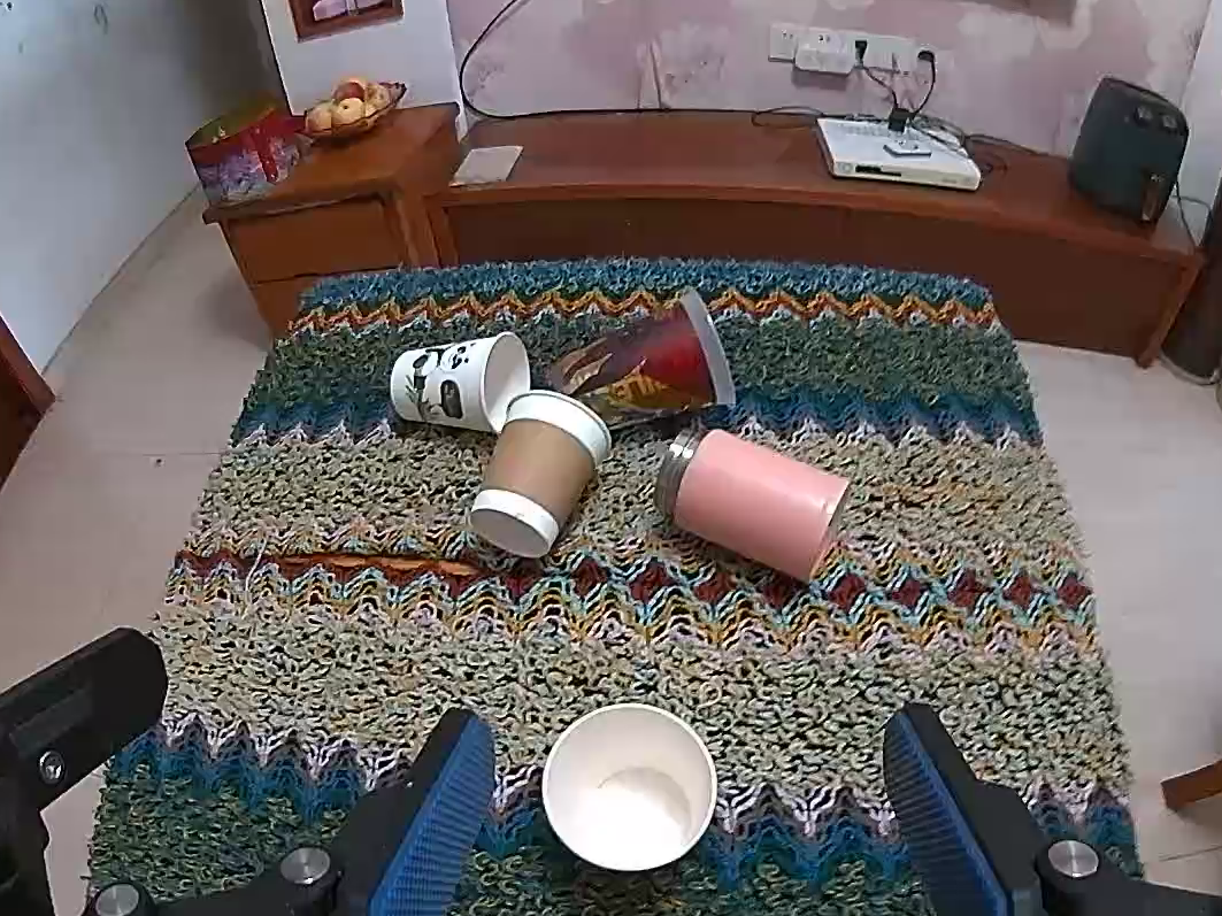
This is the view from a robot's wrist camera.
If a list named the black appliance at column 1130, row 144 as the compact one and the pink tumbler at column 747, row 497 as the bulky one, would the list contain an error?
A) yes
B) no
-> A
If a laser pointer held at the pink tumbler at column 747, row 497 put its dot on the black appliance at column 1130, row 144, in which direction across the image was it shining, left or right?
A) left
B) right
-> B
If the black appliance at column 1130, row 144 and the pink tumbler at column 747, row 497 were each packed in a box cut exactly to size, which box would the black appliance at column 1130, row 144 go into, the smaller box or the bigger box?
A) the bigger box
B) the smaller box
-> A
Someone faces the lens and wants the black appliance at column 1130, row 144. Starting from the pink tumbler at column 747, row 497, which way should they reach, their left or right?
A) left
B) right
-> A
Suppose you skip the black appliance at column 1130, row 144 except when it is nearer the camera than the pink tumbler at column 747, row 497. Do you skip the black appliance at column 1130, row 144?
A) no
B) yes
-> B
